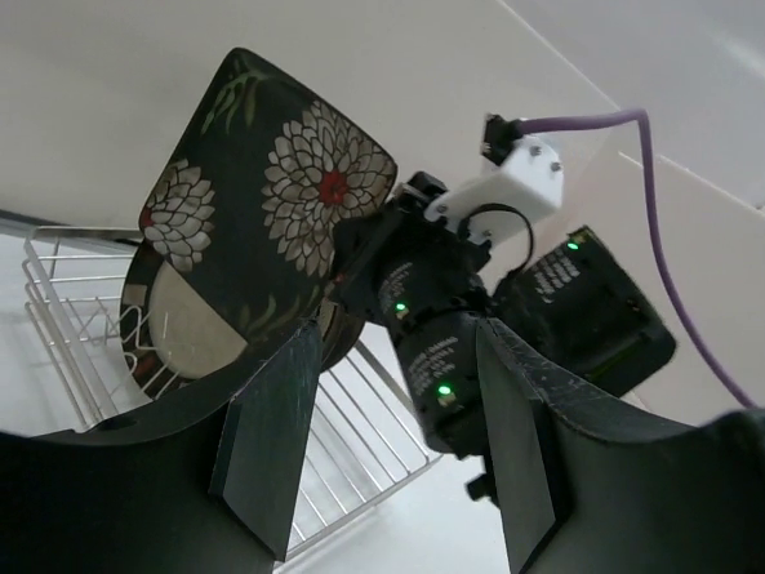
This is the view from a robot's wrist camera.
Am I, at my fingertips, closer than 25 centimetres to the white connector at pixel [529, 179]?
yep

